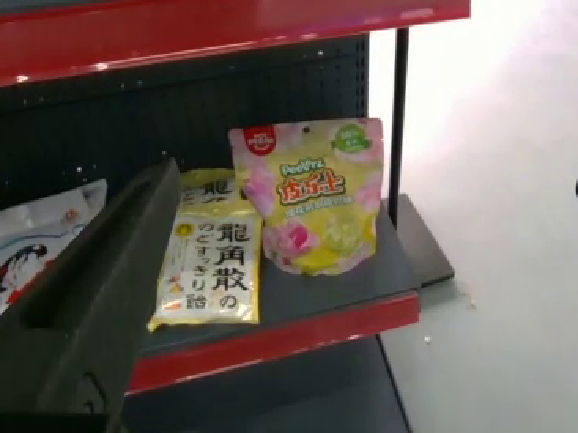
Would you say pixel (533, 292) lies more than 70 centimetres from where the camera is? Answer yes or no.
yes

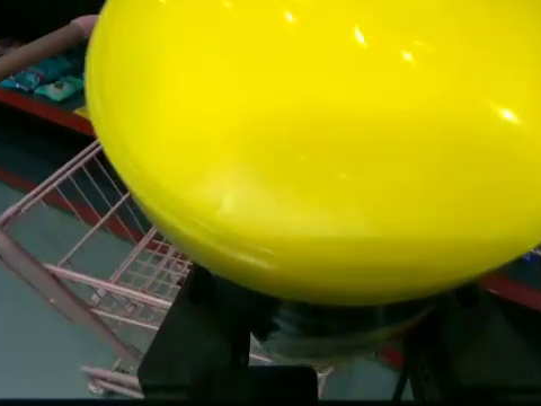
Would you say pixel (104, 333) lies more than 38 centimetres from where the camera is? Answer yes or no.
yes

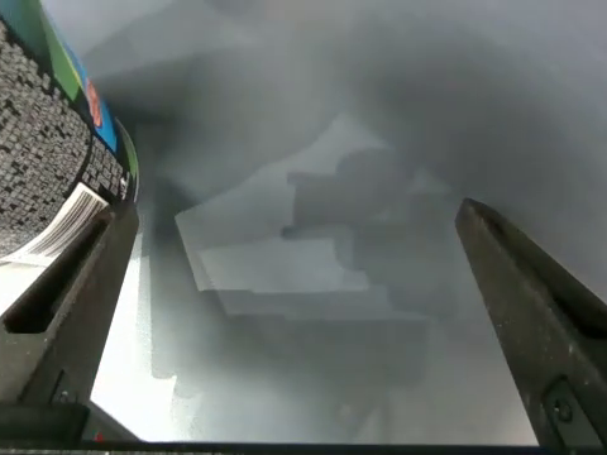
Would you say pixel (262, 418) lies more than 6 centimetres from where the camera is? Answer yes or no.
yes

